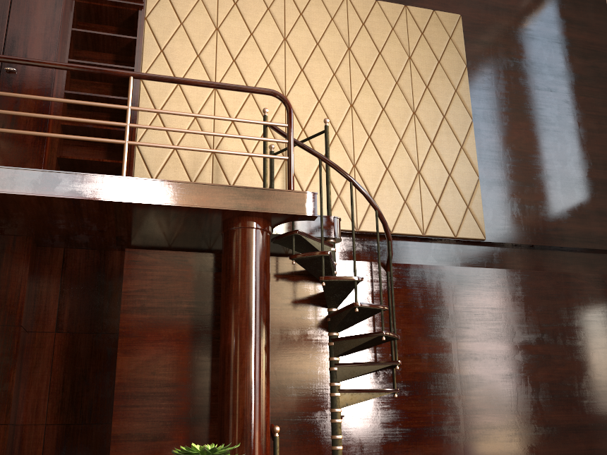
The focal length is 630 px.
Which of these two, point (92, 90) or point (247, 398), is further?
point (92, 90)

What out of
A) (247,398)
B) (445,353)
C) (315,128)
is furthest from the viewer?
(315,128)

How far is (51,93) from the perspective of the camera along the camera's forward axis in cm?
443

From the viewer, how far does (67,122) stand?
16.0 feet

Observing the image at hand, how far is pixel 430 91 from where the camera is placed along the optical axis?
584cm

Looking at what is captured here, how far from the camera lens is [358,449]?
408 cm

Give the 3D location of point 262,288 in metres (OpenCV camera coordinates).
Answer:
(-0.25, 0.38, 3.87)

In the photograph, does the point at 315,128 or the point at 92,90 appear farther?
the point at 315,128

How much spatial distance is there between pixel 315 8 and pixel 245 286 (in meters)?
3.12

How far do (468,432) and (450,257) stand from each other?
164cm

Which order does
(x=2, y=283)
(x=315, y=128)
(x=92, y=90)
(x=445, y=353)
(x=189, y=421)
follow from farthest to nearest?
(x=315, y=128), (x=92, y=90), (x=445, y=353), (x=2, y=283), (x=189, y=421)

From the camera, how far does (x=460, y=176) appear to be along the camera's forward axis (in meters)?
5.63

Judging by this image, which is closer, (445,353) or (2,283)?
(2,283)

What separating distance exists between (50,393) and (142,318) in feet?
2.93

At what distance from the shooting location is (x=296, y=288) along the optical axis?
4311 millimetres

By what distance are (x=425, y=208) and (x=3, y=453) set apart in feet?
11.9

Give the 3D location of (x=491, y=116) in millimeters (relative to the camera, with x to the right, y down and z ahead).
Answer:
(1804, -1069, 5971)

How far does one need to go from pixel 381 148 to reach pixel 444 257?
1.10m

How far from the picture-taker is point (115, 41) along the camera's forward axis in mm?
4993

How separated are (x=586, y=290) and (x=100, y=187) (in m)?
3.72

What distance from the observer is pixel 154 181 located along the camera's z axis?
12.4 feet

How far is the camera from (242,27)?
18.1 feet

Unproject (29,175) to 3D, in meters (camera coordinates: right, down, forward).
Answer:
(-1.56, -0.30, 3.61)
